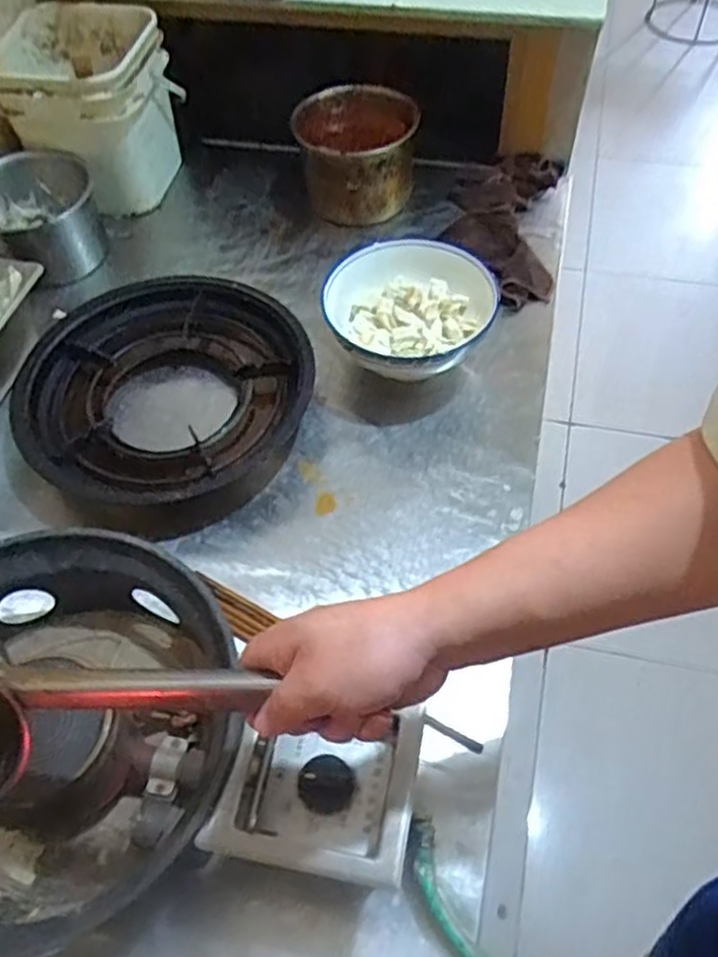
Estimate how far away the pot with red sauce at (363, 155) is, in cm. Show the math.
Endpoints: (355, 84), (355, 227)
Real size ≈ 20.6 cm
Apparent size = 227 - 84 = 143 px
Focal length ≈ 730 px
Depth = focal length * real size / apparent size = 730 * 20.6 / 143 = 105.2 cm
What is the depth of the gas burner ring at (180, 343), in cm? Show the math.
Endpoints: (10, 396), (312, 396)
Real size ≈ 34.8 cm
Apparent size = 312 - 10 = 302 px
Depth = focal length * real size / apparent size = 730 * 34.8 / 302 = 84.1 cm
